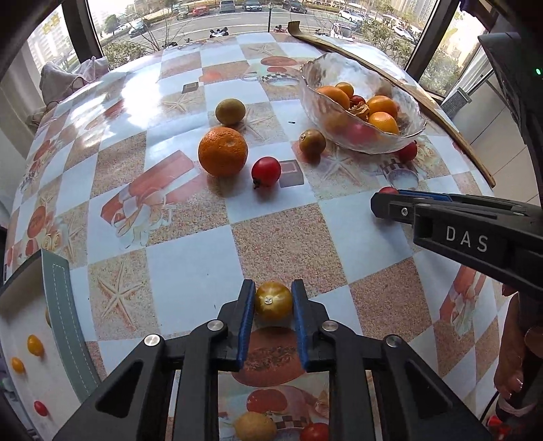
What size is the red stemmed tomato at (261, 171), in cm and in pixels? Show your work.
Physical size ≈ 2.1 cm
Opposite edges: (251, 173), (280, 170)
Size in pixels = √((280 - 251)² + (173 - 170)²) = 29 px
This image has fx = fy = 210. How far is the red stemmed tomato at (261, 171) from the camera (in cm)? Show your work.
Distance = focal length × physical size / size in pixels = 210 × 2.1 / 29 = 15.2 cm
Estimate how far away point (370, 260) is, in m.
0.141
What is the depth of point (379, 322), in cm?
12.6
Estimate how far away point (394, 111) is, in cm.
16.3
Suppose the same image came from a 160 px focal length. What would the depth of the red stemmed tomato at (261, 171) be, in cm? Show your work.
Distance = focal length × physical size / size in pixels = 160 × 2.1 / 29 = 11.6 cm
